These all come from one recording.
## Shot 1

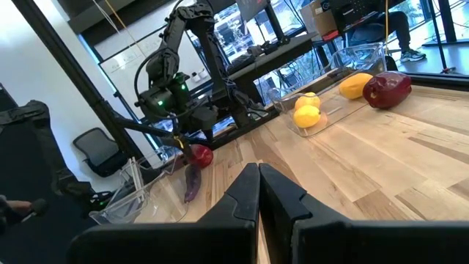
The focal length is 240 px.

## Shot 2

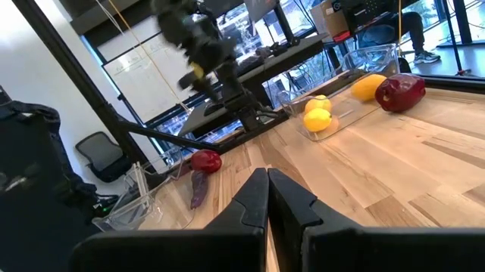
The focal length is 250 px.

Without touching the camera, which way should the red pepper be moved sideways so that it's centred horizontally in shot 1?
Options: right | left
left

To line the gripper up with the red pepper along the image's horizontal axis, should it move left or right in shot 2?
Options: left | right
right

